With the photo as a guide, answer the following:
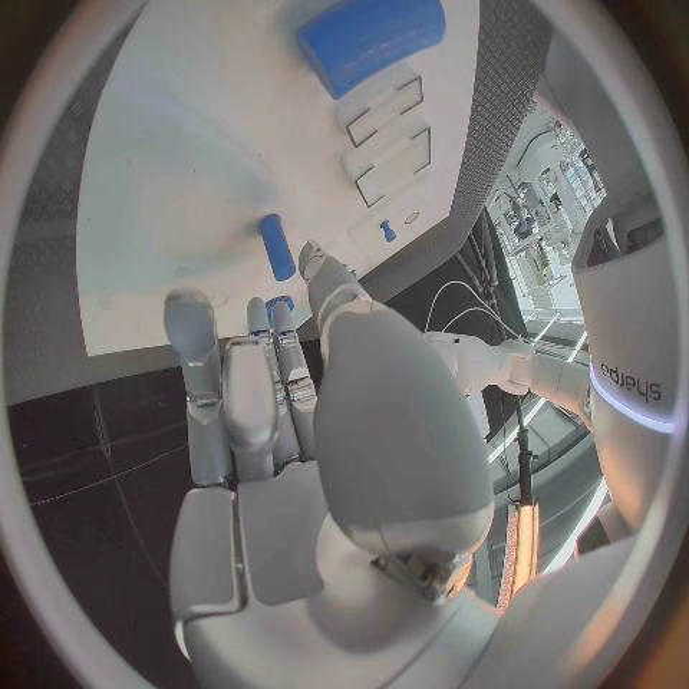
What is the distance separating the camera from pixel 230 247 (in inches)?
5.33

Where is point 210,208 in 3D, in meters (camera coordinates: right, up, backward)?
(-0.081, 0.068, -0.096)

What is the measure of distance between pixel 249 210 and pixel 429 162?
0.492ft

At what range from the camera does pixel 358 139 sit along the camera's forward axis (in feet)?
0.323

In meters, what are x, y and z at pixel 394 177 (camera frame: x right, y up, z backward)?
(0.046, 0.110, -0.134)

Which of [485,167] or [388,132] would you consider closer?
[388,132]

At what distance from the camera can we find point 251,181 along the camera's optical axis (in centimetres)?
10.0

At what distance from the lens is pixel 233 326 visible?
25.9 cm

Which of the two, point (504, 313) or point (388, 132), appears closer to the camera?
point (388, 132)

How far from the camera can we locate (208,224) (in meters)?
0.104

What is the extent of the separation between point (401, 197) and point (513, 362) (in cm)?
46.7

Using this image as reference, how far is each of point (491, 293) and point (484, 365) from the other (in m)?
0.432

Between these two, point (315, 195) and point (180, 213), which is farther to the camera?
point (315, 195)

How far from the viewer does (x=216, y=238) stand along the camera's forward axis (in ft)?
0.388

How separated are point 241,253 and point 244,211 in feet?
0.130

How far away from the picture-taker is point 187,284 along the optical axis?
135 millimetres

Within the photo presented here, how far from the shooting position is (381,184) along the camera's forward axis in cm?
13.6

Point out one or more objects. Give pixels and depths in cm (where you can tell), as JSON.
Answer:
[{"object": "board", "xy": [171, 188]}, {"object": "peg", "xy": [274, 246], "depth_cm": 12.5}]
